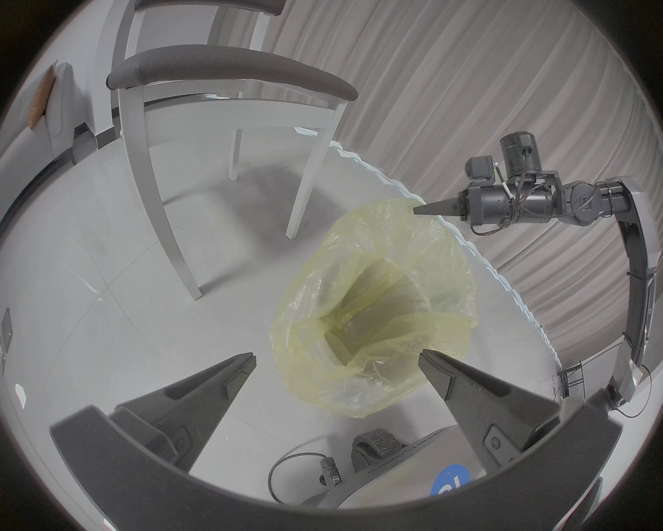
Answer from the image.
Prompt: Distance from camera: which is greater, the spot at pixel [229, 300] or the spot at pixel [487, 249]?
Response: spot at pixel [487, 249]

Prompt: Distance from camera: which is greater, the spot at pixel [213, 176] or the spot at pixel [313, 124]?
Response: spot at pixel [213, 176]

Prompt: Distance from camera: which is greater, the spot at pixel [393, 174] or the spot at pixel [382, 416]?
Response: spot at pixel [393, 174]

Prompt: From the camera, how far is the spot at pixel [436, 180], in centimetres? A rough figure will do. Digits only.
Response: 108

